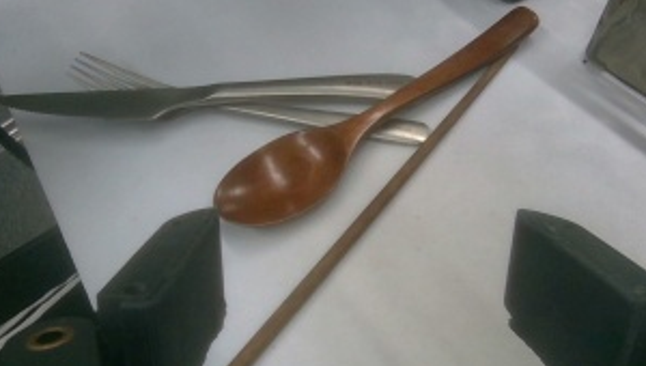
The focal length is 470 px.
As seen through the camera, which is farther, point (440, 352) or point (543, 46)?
point (543, 46)

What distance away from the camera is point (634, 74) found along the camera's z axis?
0.21 metres

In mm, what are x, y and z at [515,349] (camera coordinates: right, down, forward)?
(74, 64, 175)

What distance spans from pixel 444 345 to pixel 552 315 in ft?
0.35

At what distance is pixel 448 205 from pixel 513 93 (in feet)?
0.23

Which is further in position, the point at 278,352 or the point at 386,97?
the point at 386,97

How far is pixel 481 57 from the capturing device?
23.3 cm

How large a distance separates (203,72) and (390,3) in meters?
0.11

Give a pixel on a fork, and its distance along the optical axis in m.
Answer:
(97, 69), 0.270 m

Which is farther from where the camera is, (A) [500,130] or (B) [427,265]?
(A) [500,130]

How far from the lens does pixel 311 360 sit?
185 millimetres

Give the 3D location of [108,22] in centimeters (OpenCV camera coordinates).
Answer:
(-13.7, -10.2, 30.3)

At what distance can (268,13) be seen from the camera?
0.935 feet

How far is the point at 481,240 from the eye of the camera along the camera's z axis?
0.20 metres

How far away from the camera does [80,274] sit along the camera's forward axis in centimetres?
22.2

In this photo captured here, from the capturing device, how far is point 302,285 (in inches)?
7.84

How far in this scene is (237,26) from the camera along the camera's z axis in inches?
11.16

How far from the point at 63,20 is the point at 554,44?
11.74 inches
